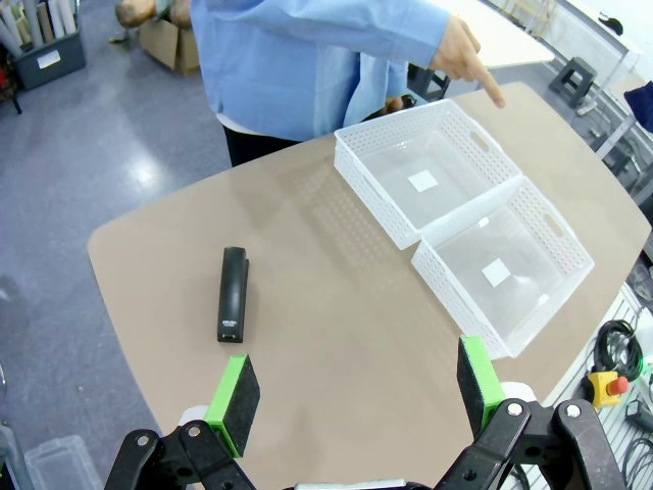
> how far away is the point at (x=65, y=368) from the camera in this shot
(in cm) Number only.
113.5
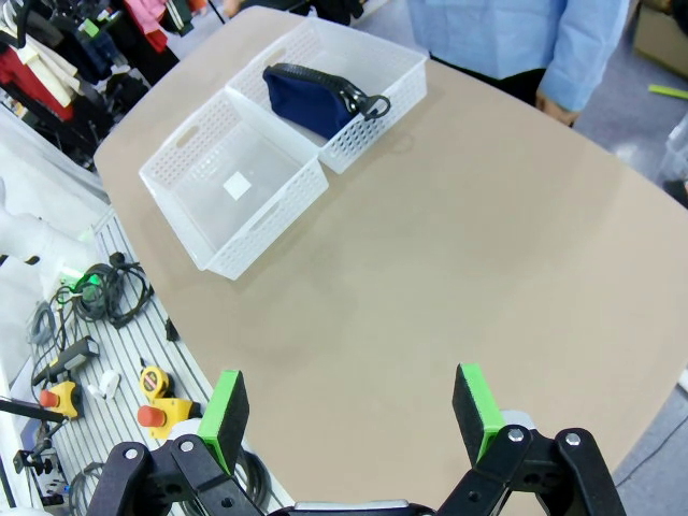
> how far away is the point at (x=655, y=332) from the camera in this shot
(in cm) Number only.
33.3
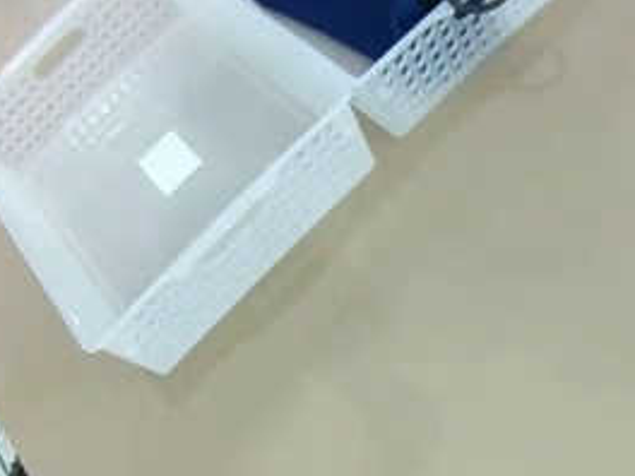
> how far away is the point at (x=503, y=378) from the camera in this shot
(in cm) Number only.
45.2
